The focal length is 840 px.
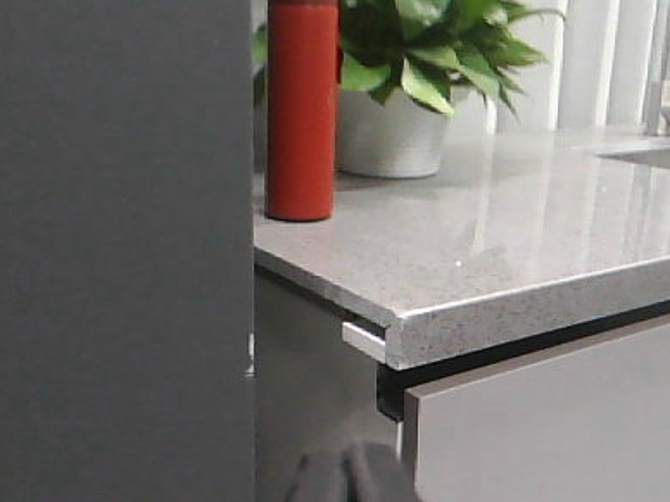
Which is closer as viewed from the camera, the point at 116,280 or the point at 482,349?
the point at 116,280

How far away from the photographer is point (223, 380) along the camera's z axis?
487 mm

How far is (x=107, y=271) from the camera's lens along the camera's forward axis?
42.7 cm

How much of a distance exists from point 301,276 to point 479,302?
0.153m

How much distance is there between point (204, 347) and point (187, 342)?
0.055 ft

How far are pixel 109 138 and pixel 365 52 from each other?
63.8 cm

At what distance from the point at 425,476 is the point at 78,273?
13.02 inches

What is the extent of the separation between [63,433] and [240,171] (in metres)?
0.166

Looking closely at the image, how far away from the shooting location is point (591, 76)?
5.269 ft

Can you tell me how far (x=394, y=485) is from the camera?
9.9 cm

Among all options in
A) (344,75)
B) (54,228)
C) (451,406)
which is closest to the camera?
(54,228)

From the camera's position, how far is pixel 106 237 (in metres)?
0.425

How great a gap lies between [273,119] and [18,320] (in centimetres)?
44.5

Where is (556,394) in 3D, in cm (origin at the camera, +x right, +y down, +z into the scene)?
(18.5, 12.0, 70.1)

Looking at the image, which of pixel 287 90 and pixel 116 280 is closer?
pixel 116 280

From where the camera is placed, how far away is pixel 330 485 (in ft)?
0.324

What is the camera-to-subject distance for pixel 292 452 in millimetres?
788

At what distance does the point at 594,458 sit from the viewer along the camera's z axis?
30.07 inches

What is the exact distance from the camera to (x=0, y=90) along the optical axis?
38.8 centimetres

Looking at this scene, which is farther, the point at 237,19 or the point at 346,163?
the point at 346,163

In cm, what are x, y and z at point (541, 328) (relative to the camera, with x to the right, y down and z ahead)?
(16.8, 6.3, 68.3)

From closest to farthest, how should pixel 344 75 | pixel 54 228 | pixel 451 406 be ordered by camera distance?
pixel 54 228
pixel 451 406
pixel 344 75

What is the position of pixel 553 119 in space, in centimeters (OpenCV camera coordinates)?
(41.2, -24.7, 159.5)
